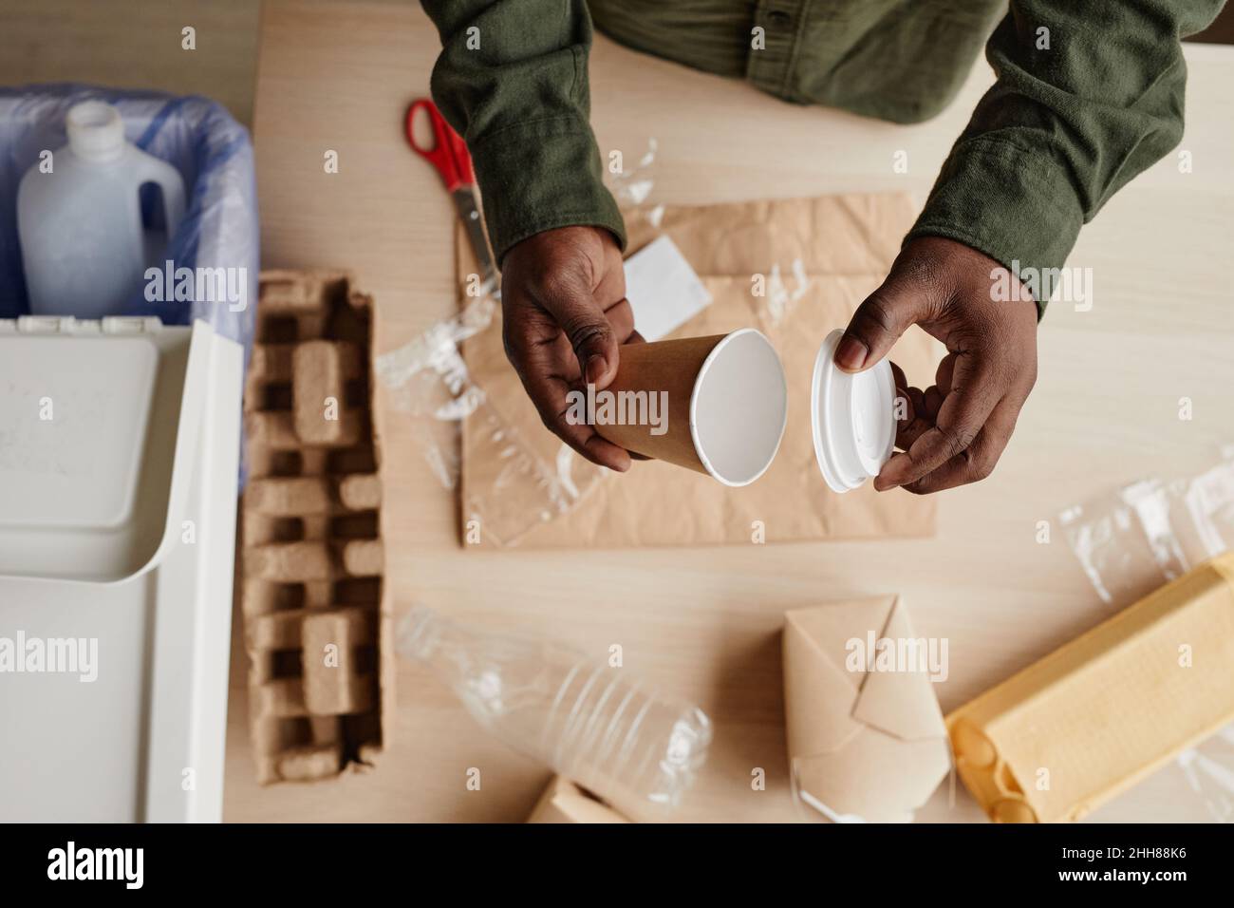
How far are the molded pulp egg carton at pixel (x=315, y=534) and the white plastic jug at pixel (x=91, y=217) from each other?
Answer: It comes to 8.8 in.
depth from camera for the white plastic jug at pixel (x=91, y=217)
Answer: The camera is 25.6 in from the white plastic jug at pixel (x=91, y=217).
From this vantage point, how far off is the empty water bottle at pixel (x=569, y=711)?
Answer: Looks like 28.7 in.
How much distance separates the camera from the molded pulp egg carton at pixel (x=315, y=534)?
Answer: 28.1 in.
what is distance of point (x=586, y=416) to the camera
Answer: About 22.7 in.
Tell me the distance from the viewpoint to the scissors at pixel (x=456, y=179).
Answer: 29.2 in or so.
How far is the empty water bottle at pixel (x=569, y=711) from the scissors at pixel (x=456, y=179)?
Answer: 13.8 in
